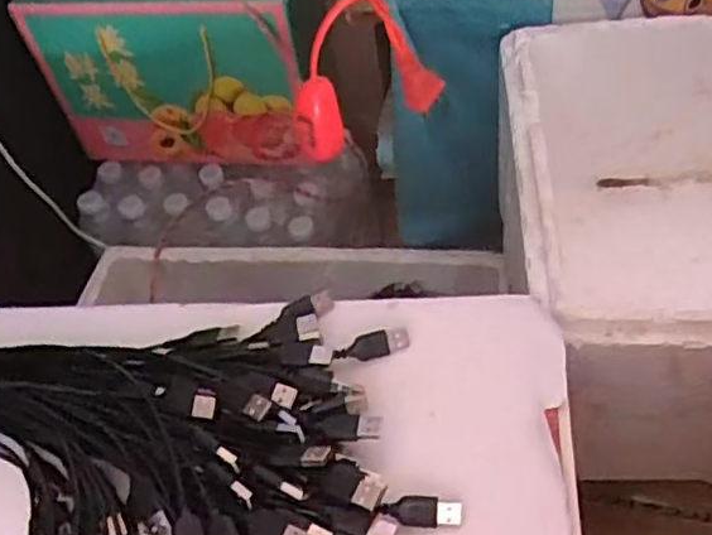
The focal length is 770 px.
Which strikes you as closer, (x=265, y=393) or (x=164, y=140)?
(x=265, y=393)

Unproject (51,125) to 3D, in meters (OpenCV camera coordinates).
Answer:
(-0.383, -0.179, 0.996)

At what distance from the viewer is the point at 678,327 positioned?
1.546 feet

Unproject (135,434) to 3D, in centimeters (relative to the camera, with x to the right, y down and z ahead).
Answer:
(-11.8, 9.0, 42.3)

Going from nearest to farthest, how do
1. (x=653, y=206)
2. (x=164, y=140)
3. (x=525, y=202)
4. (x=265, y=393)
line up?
(x=265, y=393) → (x=525, y=202) → (x=653, y=206) → (x=164, y=140)

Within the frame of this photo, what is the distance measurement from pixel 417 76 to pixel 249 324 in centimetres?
18.8

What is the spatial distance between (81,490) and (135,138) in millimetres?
669

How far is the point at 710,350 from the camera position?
471 mm

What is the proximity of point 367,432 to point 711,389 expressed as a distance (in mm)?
255

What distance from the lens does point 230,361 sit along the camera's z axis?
1.487ft

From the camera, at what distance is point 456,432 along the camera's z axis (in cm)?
43.0

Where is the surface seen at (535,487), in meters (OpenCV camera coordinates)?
(0.096, 0.117, 0.404)

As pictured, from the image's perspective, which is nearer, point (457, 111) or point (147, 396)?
point (147, 396)

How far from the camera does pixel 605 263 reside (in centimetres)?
78.2

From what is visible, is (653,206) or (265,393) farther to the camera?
(653,206)

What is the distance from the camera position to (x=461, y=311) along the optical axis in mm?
484

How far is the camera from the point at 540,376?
1.463 ft

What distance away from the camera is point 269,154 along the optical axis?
99.4cm

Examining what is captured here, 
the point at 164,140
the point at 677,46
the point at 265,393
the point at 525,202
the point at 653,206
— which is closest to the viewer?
the point at 265,393

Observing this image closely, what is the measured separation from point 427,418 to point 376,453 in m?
0.041

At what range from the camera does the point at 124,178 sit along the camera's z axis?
1.049 metres

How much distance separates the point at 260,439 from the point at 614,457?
1.095ft

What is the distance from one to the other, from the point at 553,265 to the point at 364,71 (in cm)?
56.4
